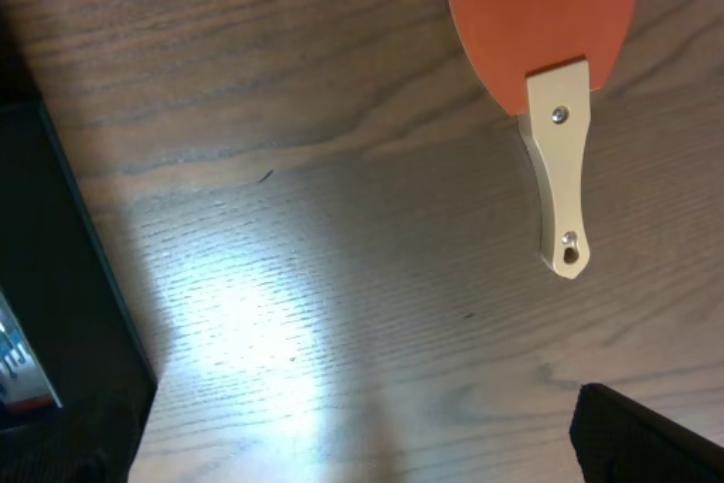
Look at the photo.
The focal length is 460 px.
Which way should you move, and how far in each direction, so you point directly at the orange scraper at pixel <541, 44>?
You point straight at the orange scraper at pixel <541, 44> after moving 9.5 cm right and 7.1 cm up.
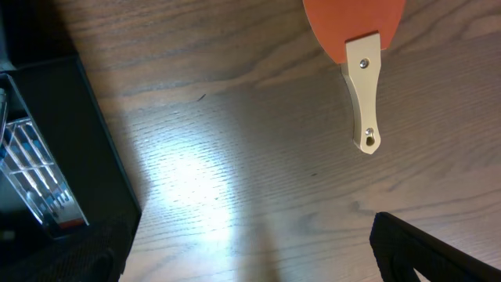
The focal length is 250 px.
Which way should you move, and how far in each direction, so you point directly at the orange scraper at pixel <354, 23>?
You point straight at the orange scraper at pixel <354, 23> after moving 9.5 cm right and 7.2 cm up.
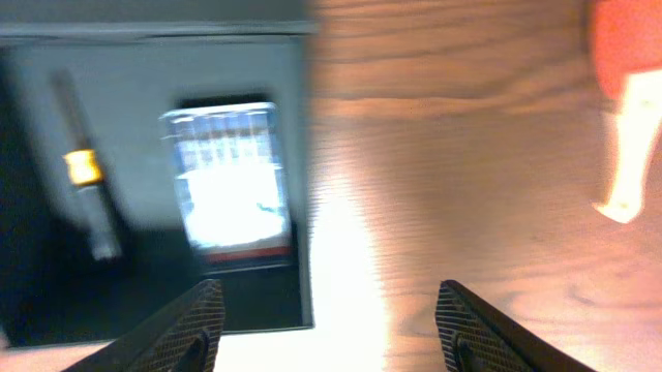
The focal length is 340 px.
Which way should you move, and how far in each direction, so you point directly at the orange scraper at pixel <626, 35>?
You point straight at the orange scraper at pixel <626, 35> after moving 21.1 cm right and 6.9 cm up.
